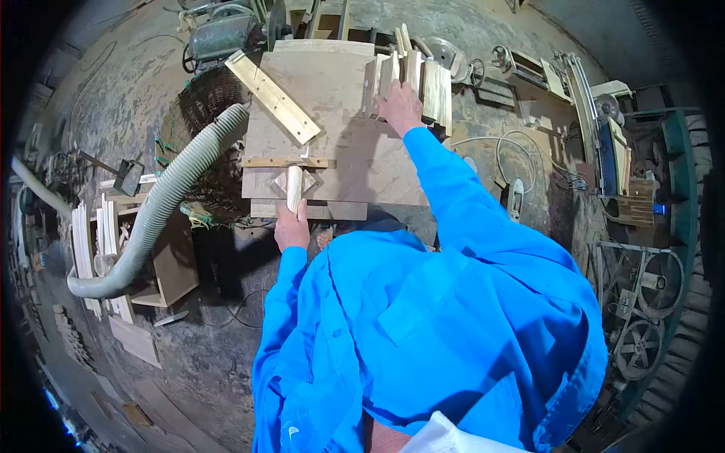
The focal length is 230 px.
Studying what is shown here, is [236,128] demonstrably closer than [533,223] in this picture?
Yes

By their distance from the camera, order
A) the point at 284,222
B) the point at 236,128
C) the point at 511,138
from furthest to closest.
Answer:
the point at 511,138 → the point at 236,128 → the point at 284,222

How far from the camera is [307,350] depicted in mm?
271

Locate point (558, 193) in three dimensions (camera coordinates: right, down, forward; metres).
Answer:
(1.949, -0.347, 1.714)

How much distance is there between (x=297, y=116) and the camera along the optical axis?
0.572 m

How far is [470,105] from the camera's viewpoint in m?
1.528

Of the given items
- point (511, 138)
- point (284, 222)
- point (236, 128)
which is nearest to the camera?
point (284, 222)

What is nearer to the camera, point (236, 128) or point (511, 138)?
point (236, 128)

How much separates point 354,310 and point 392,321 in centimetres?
6.6

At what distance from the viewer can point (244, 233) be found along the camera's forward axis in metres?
1.357

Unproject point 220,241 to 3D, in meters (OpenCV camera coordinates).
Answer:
(-0.905, 0.086, 1.266)

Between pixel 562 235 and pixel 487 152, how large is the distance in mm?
1300

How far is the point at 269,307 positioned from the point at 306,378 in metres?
0.261

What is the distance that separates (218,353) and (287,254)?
1.664 meters

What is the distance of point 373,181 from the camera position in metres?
0.640

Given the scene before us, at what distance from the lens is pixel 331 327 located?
0.267m

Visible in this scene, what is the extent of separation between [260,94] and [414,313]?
2.212 ft

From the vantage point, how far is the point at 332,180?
2.042 ft

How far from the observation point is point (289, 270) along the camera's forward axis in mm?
509

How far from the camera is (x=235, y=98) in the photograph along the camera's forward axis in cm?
102.8

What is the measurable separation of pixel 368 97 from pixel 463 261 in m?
0.577

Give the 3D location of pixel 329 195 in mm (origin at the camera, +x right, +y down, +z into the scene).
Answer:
(-93, -89, 625)
